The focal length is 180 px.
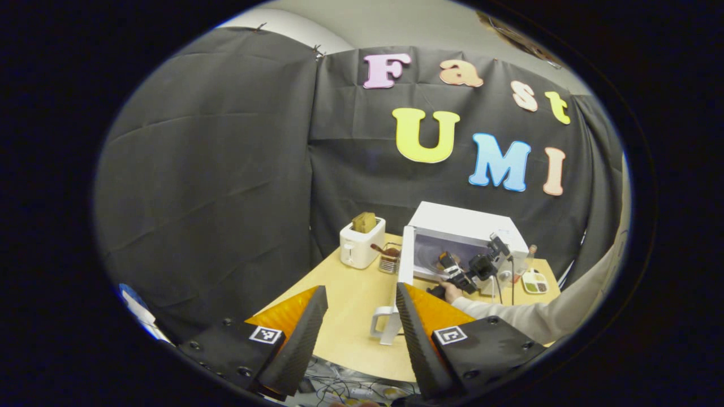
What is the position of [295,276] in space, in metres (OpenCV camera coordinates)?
(-0.439, 0.513, 1.043)

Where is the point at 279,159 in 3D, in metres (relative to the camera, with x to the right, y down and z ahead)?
(-0.426, -0.280, 0.820)

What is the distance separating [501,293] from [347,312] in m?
0.620

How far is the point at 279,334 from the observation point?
0.061 m

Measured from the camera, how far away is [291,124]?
822 millimetres

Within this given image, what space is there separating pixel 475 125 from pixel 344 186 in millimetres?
846

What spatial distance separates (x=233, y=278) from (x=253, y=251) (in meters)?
0.208

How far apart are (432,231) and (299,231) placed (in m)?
0.778

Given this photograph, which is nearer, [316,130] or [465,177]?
[465,177]

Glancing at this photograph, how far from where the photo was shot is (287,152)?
858mm

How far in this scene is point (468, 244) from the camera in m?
0.543

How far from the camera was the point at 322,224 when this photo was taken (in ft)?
3.788

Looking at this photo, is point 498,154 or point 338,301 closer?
point 338,301

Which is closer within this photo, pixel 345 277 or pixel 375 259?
pixel 345 277

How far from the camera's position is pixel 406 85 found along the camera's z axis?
29.82 inches

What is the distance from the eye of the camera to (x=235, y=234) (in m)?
0.677

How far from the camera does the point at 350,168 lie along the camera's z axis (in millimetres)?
994

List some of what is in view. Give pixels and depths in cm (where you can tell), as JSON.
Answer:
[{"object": "door handle", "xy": [384, 324]}, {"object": "small glass holder", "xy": [389, 259]}, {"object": "white microwave", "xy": [461, 223], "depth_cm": 58.6}, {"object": "bottle", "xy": [530, 253]}, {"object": "white toaster", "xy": [362, 244], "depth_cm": 65.4}, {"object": "small dish", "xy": [534, 281]}]
